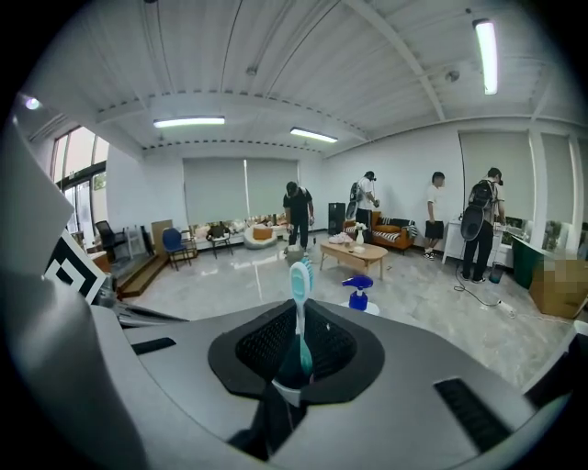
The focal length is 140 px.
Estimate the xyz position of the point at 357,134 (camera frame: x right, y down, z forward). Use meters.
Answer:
(1.327, -2.364, 2.754)

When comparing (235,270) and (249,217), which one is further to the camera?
(249,217)

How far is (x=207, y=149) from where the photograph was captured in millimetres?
2894

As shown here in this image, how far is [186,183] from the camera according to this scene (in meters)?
2.86

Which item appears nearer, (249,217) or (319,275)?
(319,275)

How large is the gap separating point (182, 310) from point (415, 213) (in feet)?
14.02

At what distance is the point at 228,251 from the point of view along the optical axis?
323.2 centimetres

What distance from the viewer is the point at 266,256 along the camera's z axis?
284.0cm

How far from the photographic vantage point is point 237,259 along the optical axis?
2.75m

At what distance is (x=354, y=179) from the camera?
3704 millimetres

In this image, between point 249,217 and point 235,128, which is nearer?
point 235,128

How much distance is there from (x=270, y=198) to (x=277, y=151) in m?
1.47

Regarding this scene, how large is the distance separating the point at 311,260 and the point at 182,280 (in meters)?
2.29

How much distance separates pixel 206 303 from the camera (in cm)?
136.0

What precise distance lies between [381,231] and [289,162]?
11.221 feet

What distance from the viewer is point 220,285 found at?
1.77 m

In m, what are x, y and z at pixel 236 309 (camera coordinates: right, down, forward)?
(-0.700, 0.817, 1.306)

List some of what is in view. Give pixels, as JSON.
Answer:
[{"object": "toothbrush", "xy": [299, 294]}]
